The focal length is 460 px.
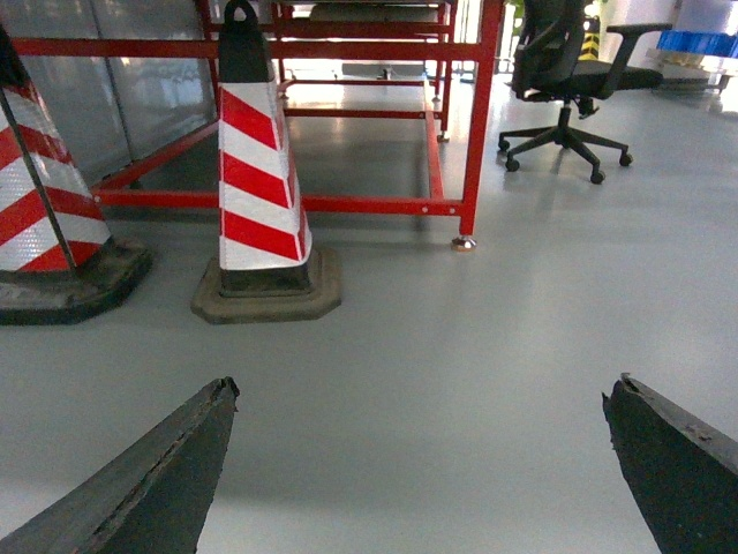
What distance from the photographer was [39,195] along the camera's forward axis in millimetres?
1028

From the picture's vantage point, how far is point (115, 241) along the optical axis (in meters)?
1.296

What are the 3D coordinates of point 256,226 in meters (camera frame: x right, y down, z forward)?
(-0.281, -0.142, 1.081)

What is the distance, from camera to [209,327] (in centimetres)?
109.3

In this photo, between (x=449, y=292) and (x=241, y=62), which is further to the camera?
(x=449, y=292)

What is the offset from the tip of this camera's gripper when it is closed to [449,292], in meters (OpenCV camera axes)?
(0.183, -0.009, 1.127)

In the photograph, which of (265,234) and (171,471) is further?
(265,234)

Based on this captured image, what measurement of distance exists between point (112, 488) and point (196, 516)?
22 mm

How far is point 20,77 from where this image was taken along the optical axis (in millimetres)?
994

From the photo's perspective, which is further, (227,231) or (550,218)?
(550,218)

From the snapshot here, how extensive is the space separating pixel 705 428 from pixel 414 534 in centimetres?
69.1

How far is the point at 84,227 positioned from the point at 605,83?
1.910 meters

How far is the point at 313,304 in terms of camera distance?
3.692ft

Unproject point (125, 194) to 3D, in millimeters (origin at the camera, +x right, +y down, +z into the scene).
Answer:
(-786, -291, 1440)

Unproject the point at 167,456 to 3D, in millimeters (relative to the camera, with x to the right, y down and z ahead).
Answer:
(-35, 28, 77)

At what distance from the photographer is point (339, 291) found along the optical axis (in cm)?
118.1

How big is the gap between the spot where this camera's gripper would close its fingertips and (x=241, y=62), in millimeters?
1013

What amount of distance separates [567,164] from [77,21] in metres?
2.082

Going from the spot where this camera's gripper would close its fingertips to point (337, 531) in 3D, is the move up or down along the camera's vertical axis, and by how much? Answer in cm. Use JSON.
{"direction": "down", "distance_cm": 33.9}

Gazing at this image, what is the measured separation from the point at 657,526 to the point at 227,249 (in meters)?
1.098

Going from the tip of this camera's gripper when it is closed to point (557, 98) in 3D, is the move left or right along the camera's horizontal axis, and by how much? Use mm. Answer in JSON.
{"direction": "right", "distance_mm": 778}

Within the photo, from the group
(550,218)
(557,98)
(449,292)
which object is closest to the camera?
(449,292)

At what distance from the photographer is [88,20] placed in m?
1.596

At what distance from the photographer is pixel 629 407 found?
3.54 inches

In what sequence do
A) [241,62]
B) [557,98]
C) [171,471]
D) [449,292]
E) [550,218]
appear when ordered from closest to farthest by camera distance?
[171,471], [241,62], [449,292], [550,218], [557,98]

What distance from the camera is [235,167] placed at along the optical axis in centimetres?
102.4

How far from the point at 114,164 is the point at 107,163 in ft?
0.126
